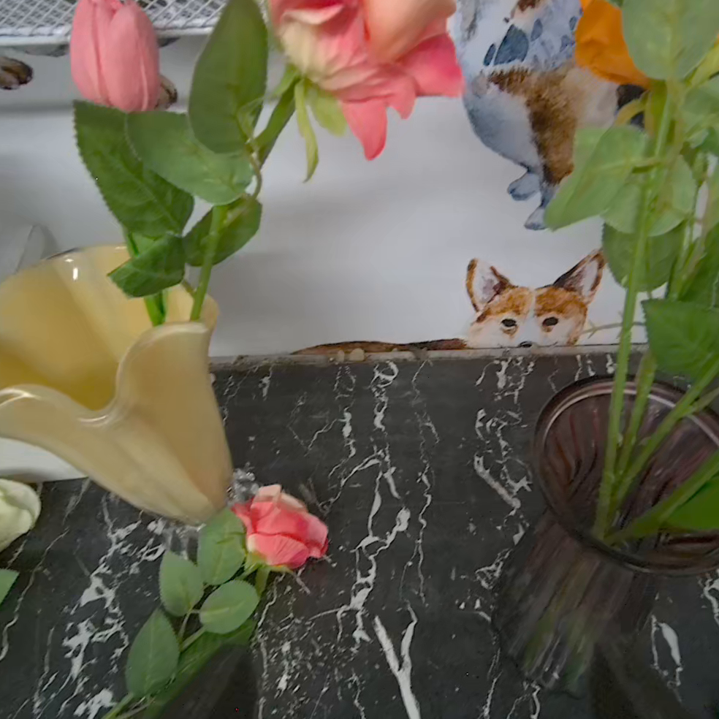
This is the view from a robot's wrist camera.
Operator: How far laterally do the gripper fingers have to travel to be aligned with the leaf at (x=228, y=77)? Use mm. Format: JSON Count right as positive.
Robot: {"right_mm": -71}
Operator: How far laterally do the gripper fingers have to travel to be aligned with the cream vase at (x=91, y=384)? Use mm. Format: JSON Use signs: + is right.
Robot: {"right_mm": -234}
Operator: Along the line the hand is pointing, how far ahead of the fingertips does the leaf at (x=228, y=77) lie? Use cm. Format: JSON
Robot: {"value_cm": 13}
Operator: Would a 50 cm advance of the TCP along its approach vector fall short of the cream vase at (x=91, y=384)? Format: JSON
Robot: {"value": false}
